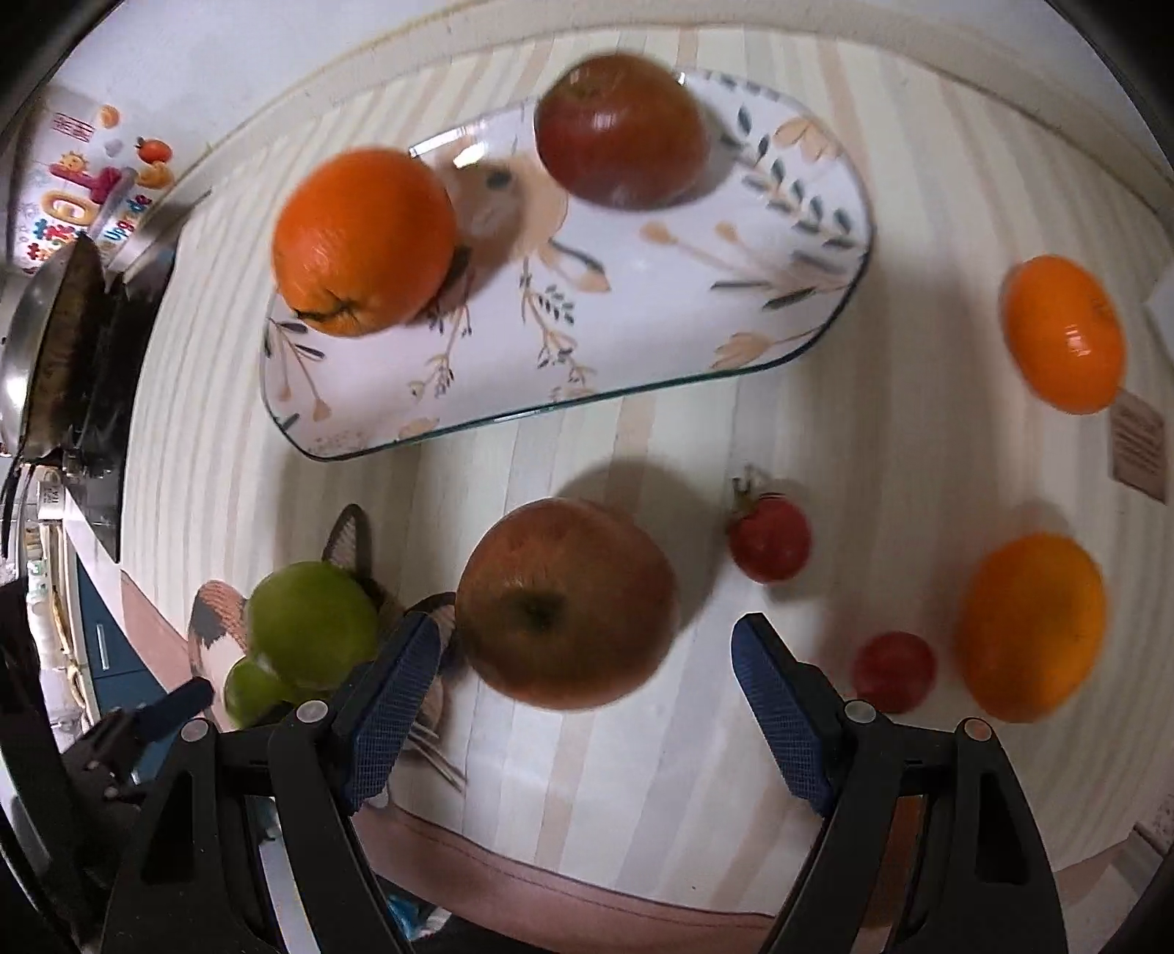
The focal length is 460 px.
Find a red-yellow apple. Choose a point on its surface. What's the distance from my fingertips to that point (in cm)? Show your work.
Where the fingertips would meet: at (587, 624), depth ≈ 12.9 cm
Red-yellow apple: at (565, 602), depth ≈ 10.4 cm
Ahead = object depth - fingertip depth = 10.4 - 12.9 = -2.5 cm
Right of the fingertips ≈ -0.5 cm
Down from the fingertips ≈ -1.3 cm
Distance = √(ahead² + right² + down²) = √((-2.5)² + (-0.5)² + (-1.3)²) = 2.9 cm
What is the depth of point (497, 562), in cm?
11.1
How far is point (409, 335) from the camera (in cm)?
18.3
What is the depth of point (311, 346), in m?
0.194
